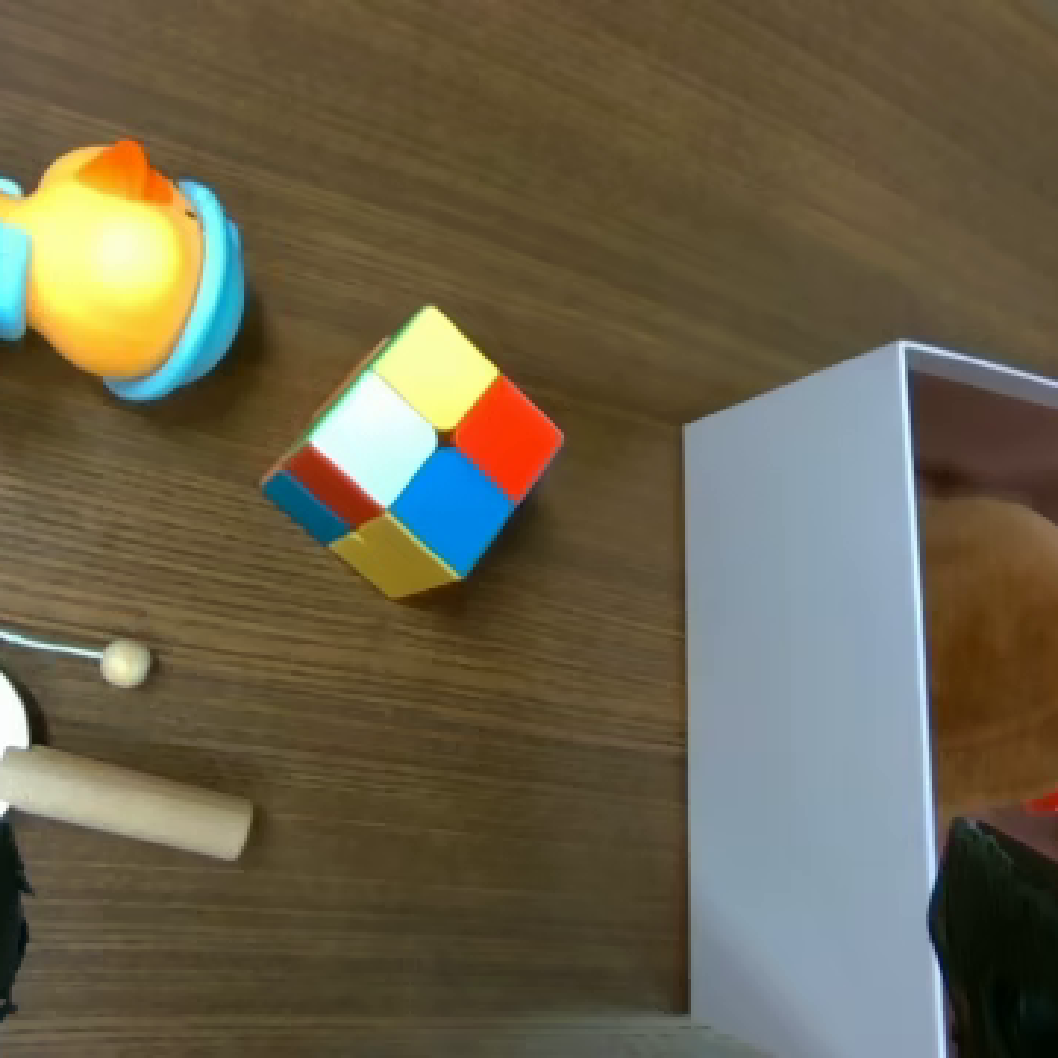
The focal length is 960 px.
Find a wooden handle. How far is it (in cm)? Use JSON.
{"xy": [63, 789], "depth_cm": 21.6}
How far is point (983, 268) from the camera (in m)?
0.42
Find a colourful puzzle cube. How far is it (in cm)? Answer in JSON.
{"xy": [404, 480], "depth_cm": 22.7}
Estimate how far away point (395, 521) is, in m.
0.23
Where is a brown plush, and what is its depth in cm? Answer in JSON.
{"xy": [1024, 615], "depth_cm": 27.4}
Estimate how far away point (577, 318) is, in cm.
32.1
